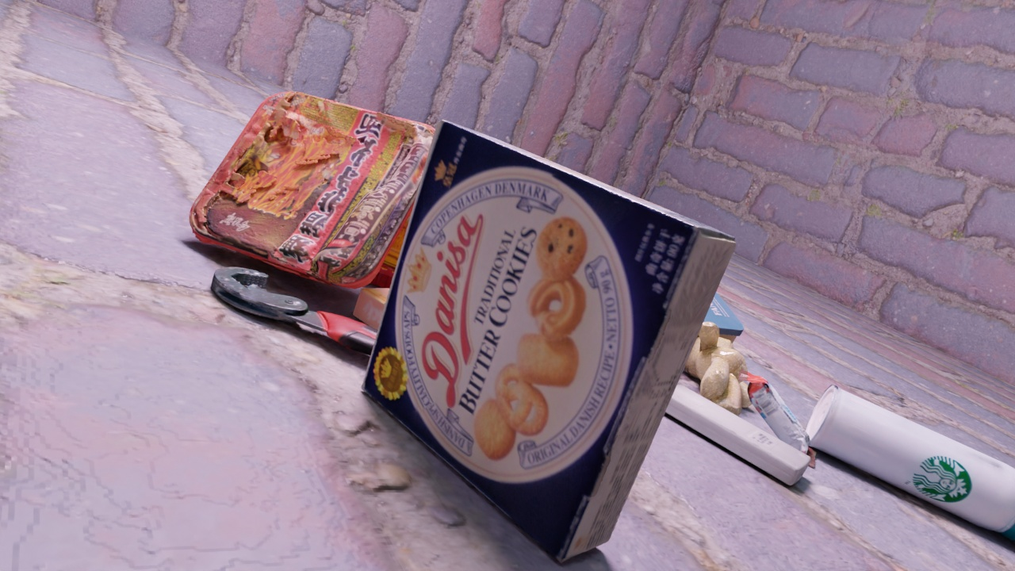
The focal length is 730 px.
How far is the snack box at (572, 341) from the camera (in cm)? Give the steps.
Edges: (689, 218), (549, 556)
Physical size ≈ 20.4 cm
Apparent size = sqrt((689 - 549)^2 + (556 - 218)^2) = 366 px
Depth = focal length * physical size / apparent size = 730 * 20.4 / 366 = 40.7 cm
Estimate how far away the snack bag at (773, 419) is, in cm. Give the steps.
Edges: (743, 372), (815, 465)
Physical size ≈ 11.2 cm
Apparent size = sqrt((815 - 743)^2 + (465 - 372)^2) = 118 px
Depth = focal length * physical size / apparent size = 730 * 11.2 / 118 = 69.3 cm
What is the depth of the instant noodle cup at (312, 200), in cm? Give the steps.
Edges: (199, 194), (398, 254)
Physical size ≈ 18.0 cm
Apparent size = sqrt((398 - 199)^2 + (254 - 194)^2) = 208 px
Depth = focal length * physical size / apparent size = 730 * 18.0 / 208 = 63.2 cm
